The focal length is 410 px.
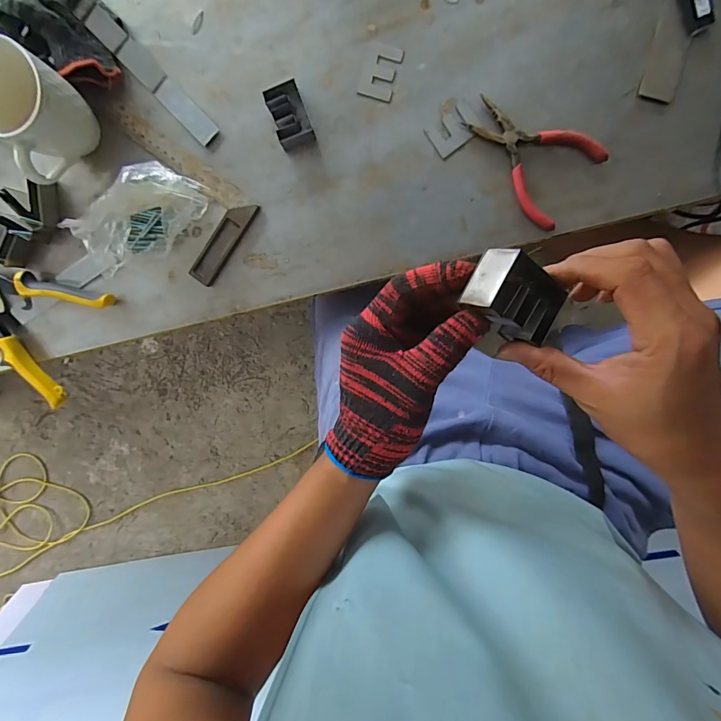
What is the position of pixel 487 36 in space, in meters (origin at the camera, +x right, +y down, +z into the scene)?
(0.134, -0.341, 0.434)

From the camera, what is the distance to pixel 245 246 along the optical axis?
1.580ft

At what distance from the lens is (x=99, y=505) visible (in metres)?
1.388

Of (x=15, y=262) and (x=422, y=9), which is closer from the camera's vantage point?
(x=422, y=9)

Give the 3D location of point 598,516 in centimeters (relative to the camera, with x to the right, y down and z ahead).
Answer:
(22.0, 14.3, 38.1)

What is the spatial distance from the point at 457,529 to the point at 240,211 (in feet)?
1.298

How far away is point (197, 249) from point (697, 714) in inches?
21.71

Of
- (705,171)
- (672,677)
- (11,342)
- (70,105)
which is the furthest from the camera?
(11,342)

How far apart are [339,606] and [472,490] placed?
0.139m

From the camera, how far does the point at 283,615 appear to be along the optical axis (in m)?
0.303

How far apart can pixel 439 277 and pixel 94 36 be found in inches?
18.86

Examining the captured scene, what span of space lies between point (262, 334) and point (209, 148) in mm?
815

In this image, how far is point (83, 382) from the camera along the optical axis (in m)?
1.311

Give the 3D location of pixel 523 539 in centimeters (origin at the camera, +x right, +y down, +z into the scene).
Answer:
(11.3, 12.4, 28.7)

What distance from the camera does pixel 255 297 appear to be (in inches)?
19.49

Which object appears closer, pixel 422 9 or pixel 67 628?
pixel 422 9

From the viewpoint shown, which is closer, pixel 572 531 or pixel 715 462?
pixel 715 462

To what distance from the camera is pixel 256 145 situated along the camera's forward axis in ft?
1.527

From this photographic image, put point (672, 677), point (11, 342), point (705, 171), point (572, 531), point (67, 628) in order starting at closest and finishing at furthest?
point (672, 677)
point (572, 531)
point (705, 171)
point (11, 342)
point (67, 628)

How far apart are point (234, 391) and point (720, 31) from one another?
1.236 metres

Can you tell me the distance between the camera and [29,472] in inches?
54.60

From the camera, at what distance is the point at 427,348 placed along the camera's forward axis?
262 mm

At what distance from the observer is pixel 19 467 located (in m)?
1.383
